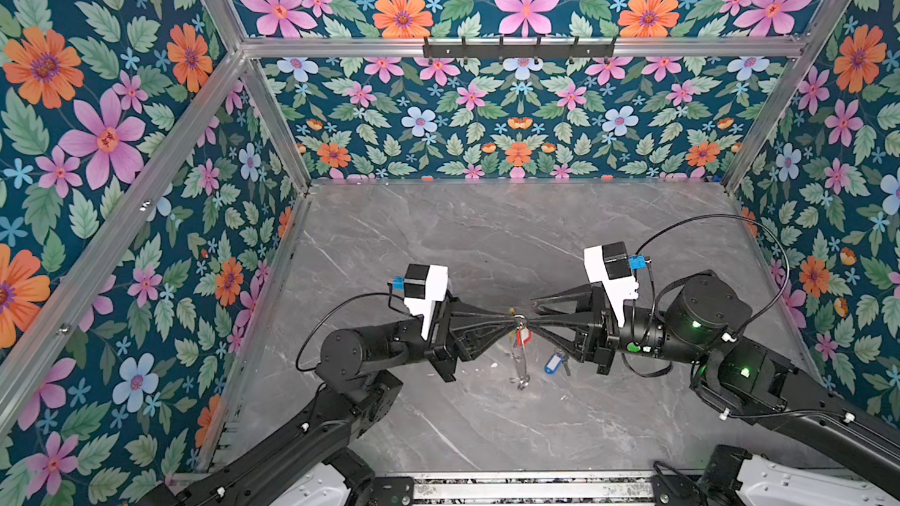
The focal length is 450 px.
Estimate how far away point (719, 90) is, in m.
1.055
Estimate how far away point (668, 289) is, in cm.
51.3
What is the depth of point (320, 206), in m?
1.181
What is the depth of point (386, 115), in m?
1.105
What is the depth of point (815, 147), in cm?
95.1
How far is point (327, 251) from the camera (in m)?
1.087
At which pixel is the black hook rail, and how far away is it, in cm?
(539, 51), 94.1 cm
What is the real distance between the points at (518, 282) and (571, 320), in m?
0.533
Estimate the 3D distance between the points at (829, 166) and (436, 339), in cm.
88.4
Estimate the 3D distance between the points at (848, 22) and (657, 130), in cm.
41.4
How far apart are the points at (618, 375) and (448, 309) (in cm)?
49.8
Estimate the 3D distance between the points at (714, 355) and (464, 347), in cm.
28.2
